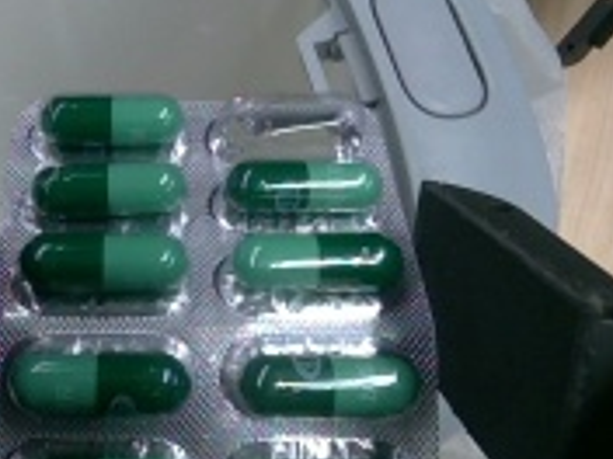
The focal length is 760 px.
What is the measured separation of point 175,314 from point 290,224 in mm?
19

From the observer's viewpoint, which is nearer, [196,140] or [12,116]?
[196,140]

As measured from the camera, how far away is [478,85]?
192mm

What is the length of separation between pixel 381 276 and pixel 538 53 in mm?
148

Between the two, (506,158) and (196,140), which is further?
(506,158)

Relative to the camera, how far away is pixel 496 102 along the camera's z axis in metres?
0.192

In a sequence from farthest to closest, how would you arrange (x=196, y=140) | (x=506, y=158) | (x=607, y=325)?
(x=506, y=158)
(x=196, y=140)
(x=607, y=325)

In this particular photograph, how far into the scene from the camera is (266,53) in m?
0.256

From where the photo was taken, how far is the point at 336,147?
10.2 centimetres

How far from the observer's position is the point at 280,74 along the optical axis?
25.8 cm

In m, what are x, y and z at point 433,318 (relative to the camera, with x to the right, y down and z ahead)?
(0.015, 0.011, 0.100)

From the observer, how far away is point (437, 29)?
195 mm

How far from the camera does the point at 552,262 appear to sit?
0.083 metres

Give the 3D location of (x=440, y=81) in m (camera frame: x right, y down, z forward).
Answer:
(0.031, -0.036, 0.190)

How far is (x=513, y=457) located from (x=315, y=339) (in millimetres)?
23

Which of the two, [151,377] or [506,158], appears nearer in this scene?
[151,377]

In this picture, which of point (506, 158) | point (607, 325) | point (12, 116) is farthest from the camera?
point (12, 116)

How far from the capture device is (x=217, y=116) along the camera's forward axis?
10.0cm

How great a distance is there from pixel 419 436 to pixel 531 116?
123mm

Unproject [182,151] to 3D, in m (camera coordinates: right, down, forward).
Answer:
(-0.016, -0.010, 0.098)

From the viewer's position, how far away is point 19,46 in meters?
0.240

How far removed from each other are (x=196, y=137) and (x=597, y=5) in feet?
1.086
